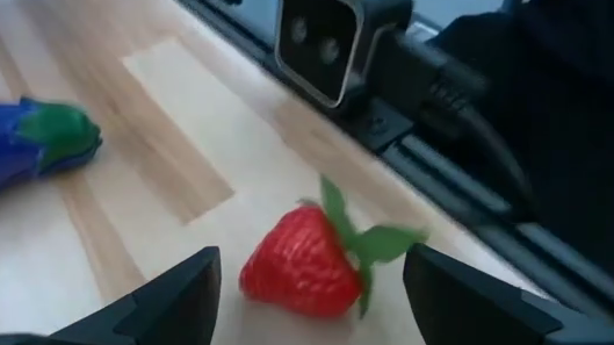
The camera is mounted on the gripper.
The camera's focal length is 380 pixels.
Estimate the distance between the camera and the red toy strawberry. Answer in m. Round it. Number only. 0.10
